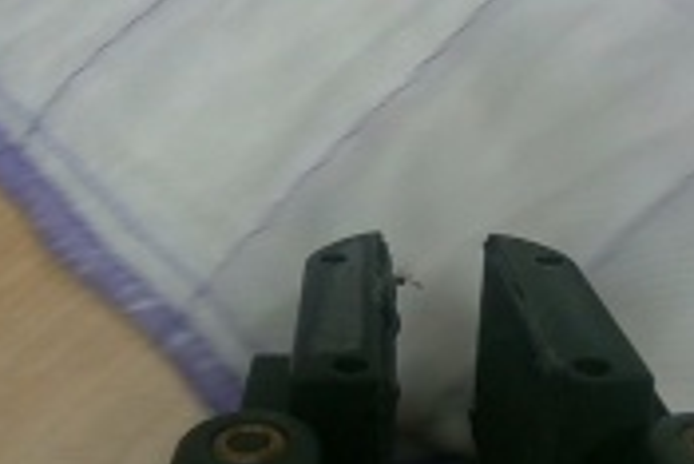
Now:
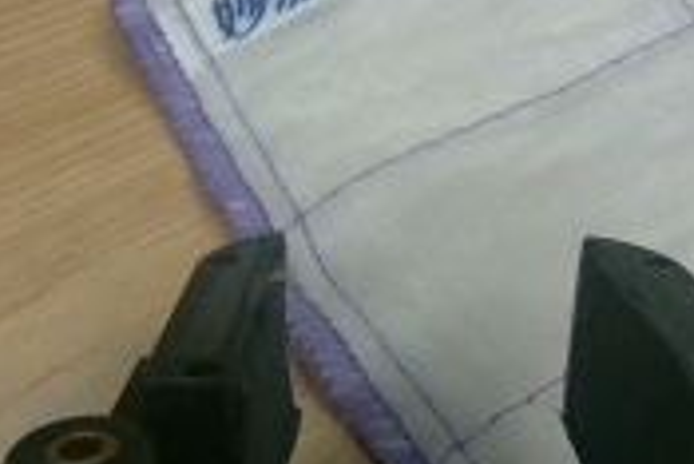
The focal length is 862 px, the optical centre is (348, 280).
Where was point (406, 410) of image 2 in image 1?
out of view
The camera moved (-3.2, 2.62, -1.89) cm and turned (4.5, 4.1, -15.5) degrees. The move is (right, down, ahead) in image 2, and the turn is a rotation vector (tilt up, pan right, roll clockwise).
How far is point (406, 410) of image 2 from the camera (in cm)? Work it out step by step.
In image 1: out of view, so can't triangulate
Estimated depth ≈ 12.7 cm
